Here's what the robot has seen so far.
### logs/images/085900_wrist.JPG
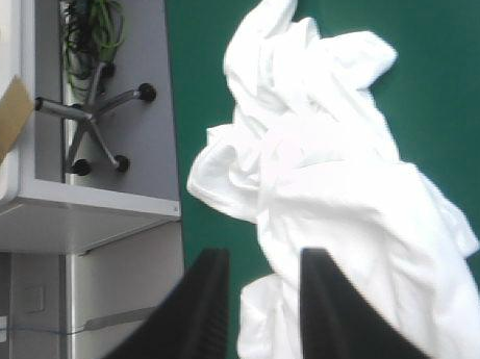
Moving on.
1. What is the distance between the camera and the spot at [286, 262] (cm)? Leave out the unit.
40.5
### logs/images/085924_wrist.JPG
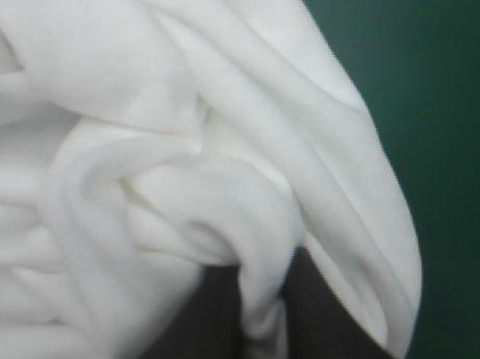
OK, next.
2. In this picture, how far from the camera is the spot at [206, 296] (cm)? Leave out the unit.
9.4
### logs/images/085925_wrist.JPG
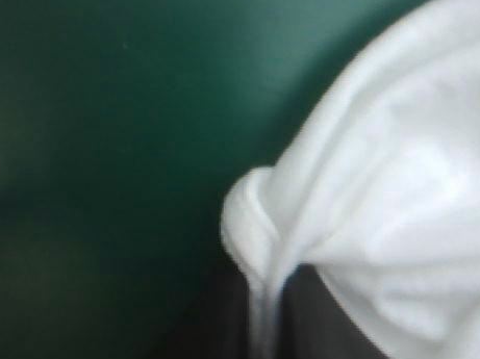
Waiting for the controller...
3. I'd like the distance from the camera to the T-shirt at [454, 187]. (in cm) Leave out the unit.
10.7
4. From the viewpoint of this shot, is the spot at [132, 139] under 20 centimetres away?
yes
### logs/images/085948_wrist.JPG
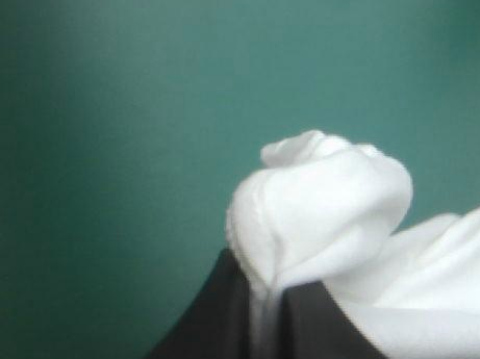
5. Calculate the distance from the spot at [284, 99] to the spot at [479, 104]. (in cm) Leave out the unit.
20.9
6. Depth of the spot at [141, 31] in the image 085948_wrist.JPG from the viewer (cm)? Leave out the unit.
56.0
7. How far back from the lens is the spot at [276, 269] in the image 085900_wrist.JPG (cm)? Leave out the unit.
40.9
